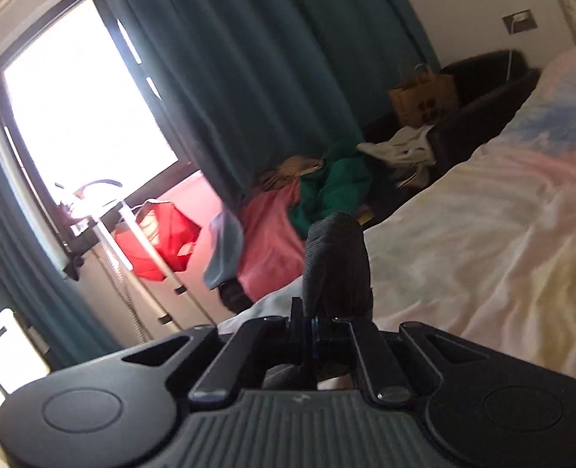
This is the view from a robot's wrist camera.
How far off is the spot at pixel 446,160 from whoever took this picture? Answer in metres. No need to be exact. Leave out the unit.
0.90

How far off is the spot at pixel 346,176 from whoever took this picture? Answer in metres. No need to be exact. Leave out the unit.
1.04

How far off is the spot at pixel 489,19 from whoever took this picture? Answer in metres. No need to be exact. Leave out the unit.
0.98

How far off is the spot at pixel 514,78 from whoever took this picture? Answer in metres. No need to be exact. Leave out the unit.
0.96

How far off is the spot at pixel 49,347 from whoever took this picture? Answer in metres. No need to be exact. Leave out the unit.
1.31

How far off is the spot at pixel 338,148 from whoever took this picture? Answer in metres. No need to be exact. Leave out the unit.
1.13

